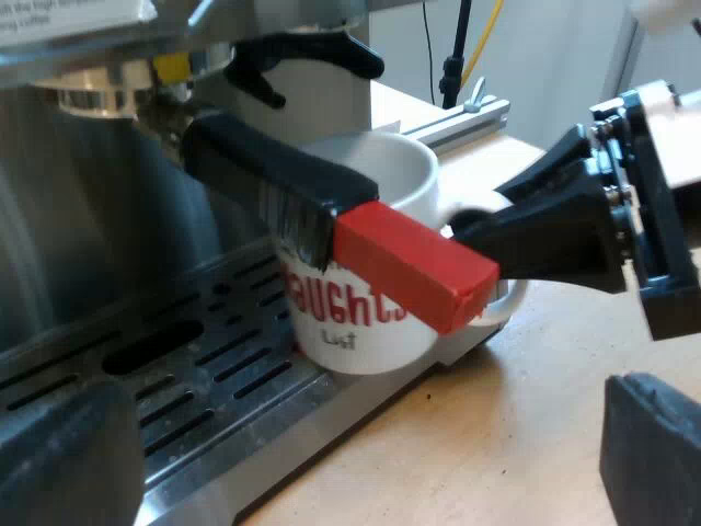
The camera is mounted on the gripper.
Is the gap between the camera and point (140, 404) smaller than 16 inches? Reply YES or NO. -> YES
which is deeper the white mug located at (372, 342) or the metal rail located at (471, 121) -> metal rail
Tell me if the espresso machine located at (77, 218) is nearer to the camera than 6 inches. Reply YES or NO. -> NO
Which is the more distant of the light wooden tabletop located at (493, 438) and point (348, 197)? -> light wooden tabletop located at (493, 438)
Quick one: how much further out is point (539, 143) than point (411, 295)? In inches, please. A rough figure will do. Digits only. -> 51
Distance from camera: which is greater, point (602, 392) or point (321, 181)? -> point (602, 392)
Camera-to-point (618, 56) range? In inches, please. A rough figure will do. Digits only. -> 51
